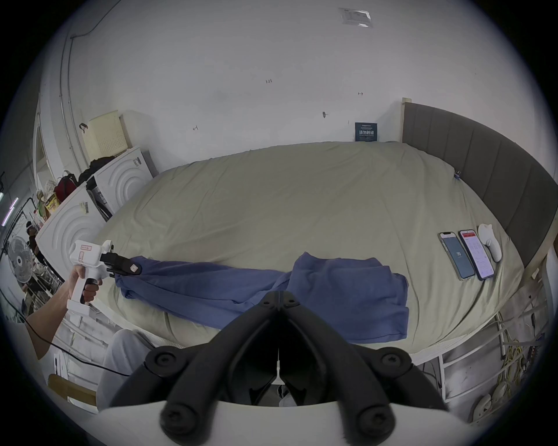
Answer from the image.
Please identify which of point (286, 102) and point (249, 266) is nearest the camera. Point (249, 266).
How far does point (263, 78) lie from the point of view of this shot? Give it in cm. 81.3 centimeters.
Farther one, point (221, 184) or point (349, 111)? Point (349, 111).
How far is point (303, 138) from where the picture was taken? Give it in cm. 107.5 centimeters.
From where this photo was taken, how far away is point (394, 201)? Give it in cm. 41.3 centimeters.
Point (286, 102) to point (263, 78), how far? Give it in cm. 23.7 centimeters.
Estimate the real-world distance between point (303, 138) and point (221, 184). Give it in cm. 73.4 centimeters.
